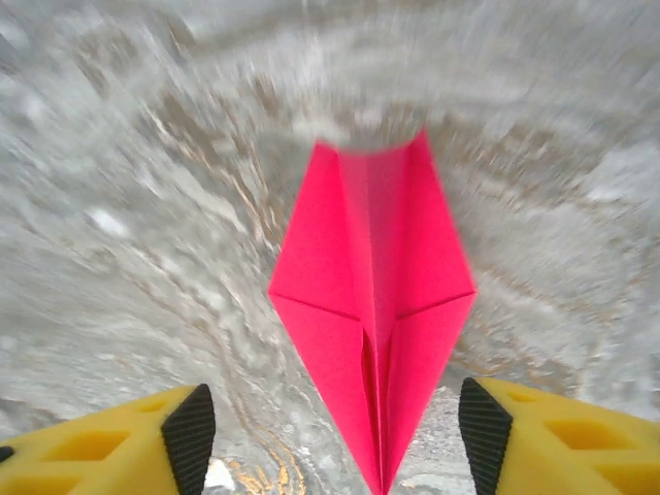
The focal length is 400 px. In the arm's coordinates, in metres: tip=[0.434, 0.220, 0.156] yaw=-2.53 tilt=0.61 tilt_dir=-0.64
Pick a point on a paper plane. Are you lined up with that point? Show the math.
Paper plane: at (371, 309)
Going straight down, the gripper lands at: (383, 346)
Error right in the picture ≈ -0.005 m
Error up in the picture ≈ 0.018 m
Picture right, in the arm's axes = (cos(yaw), sin(yaw)) = (cos(-2.53), sin(-2.53)) = (-0.819, -0.574)
Picture up, in the arm's axes = (-sin(yaw), cos(yaw)) = (0.574, -0.819)
Move = error right × picture right + error up × picture up = -0.005 × (-0.819, -0.574) + 0.018 × (0.574, -0.819) = (0.014, -0.012) m
New position = tip + move = (0.434, 0.220) + (0.014, -0.012) = (0.448, 0.208) m
Length of the move = √(0.014² + (-0.012)²) = 0.018 m
Lined up (within 0.02 m)? 0.018 < 0.02, so yes
